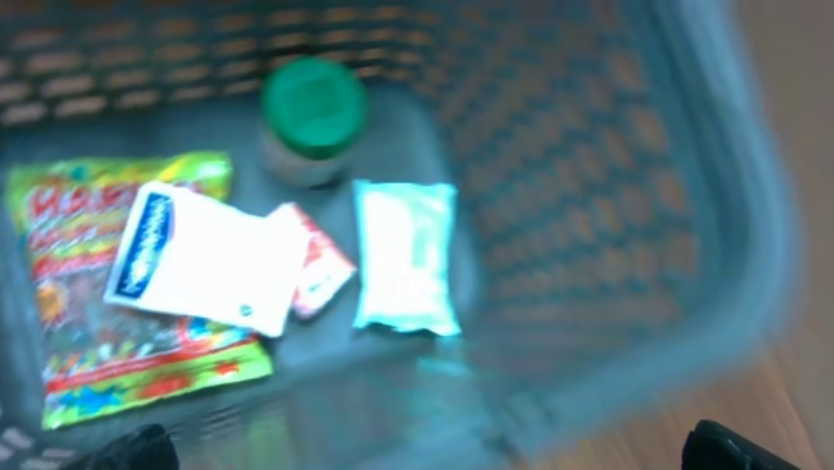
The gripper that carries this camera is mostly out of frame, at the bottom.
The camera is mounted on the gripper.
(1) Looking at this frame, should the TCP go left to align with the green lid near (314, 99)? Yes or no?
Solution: yes
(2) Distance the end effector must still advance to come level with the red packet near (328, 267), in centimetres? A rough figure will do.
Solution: 27 centimetres
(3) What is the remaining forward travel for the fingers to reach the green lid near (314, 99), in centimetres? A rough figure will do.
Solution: 28 centimetres
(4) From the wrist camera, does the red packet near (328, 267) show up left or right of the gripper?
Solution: left
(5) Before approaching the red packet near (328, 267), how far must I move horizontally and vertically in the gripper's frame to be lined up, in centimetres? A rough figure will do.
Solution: 8 centimetres to the left, then 9 centimetres down
